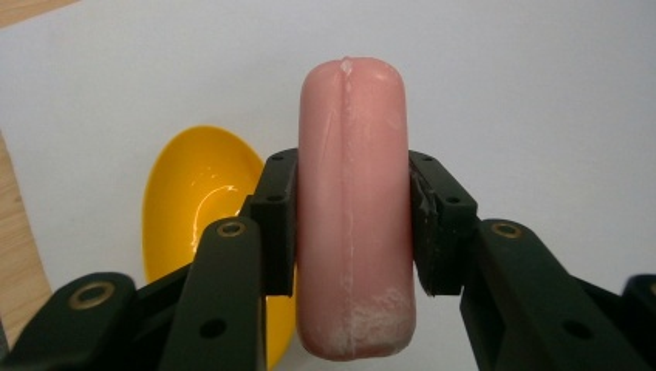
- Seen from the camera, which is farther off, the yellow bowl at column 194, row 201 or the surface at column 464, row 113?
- the surface at column 464, row 113
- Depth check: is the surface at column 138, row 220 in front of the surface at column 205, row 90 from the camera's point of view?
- yes
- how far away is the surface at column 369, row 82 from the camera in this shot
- 3.7 inches
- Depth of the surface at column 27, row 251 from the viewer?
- 8.4 inches
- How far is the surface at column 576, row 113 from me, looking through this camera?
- 10.4 inches
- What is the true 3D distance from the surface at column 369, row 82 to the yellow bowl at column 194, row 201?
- 5.3 inches
